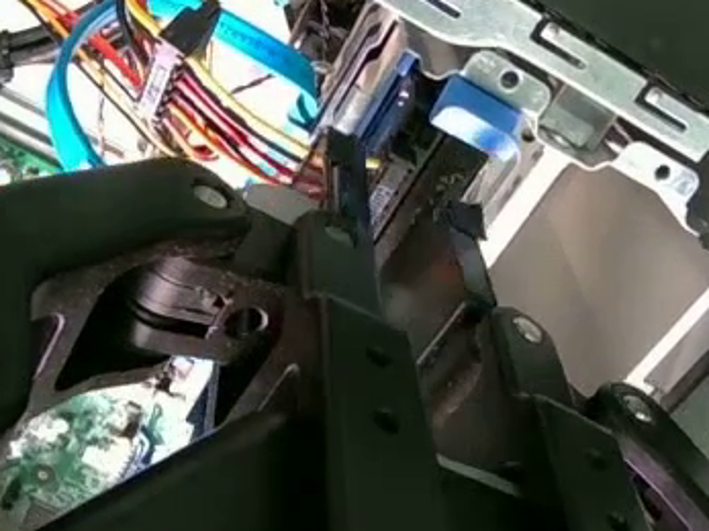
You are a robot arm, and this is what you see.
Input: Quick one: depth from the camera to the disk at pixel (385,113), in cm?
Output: 16.1 centimetres
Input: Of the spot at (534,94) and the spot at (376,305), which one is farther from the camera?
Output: the spot at (534,94)
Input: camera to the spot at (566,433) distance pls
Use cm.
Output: 9.6 centimetres
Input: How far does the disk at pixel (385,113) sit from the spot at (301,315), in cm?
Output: 7.1 centimetres
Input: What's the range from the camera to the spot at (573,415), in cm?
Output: 10.0 centimetres
